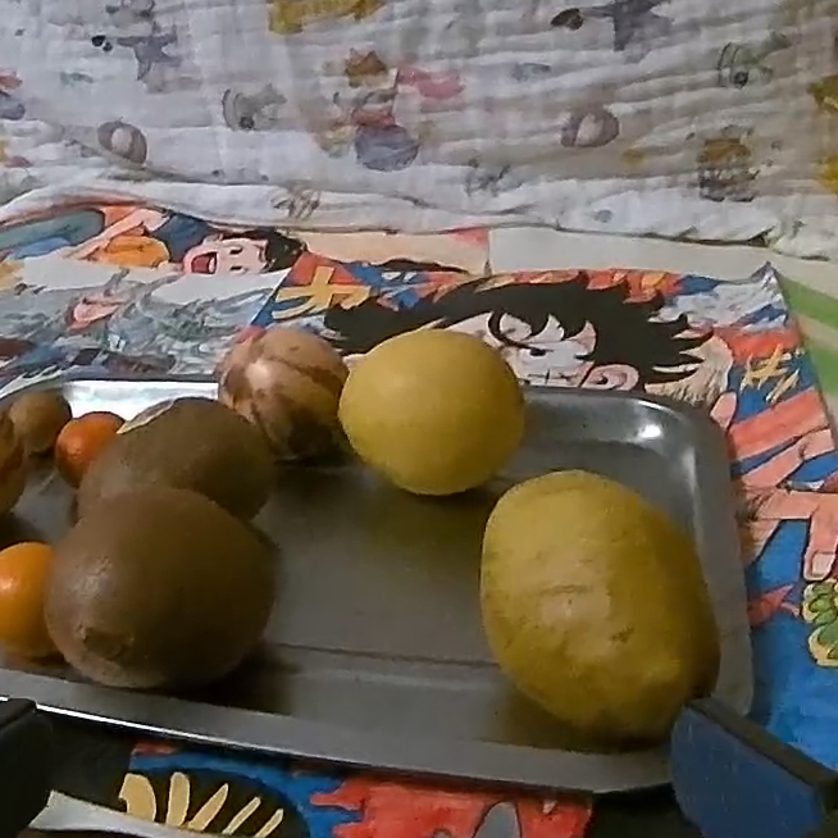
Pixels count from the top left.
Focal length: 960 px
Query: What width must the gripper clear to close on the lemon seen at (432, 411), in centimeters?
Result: 5.9
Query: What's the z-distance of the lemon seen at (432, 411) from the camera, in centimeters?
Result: 31.1
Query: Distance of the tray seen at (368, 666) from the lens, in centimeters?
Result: 26.0
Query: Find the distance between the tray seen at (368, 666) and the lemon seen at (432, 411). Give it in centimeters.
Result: 9.2
